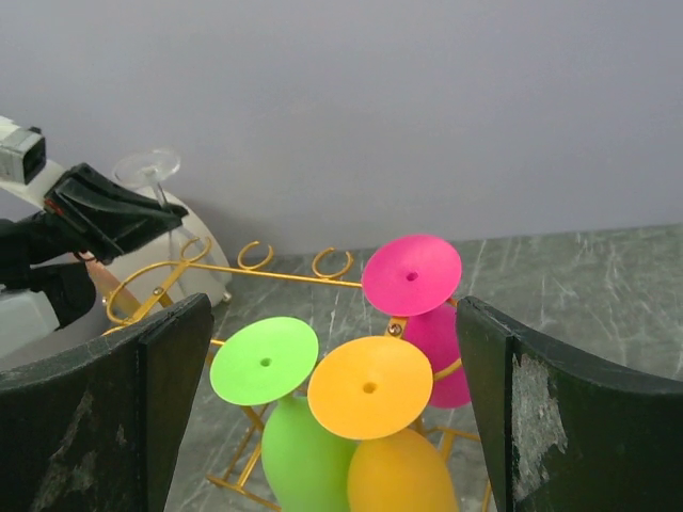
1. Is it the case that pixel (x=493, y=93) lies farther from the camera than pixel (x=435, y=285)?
Yes
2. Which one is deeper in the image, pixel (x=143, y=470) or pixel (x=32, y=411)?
Pixel (x=143, y=470)
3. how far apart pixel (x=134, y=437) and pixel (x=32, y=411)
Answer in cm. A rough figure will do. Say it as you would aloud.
Four centimetres
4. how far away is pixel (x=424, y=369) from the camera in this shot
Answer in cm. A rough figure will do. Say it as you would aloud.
Twenty-five centimetres
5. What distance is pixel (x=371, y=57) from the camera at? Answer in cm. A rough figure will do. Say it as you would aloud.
Sixty centimetres
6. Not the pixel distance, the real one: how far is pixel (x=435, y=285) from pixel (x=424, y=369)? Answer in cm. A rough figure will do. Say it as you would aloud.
Seven centimetres
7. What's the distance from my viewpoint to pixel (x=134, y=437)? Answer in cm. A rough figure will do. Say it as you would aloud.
Nine centimetres
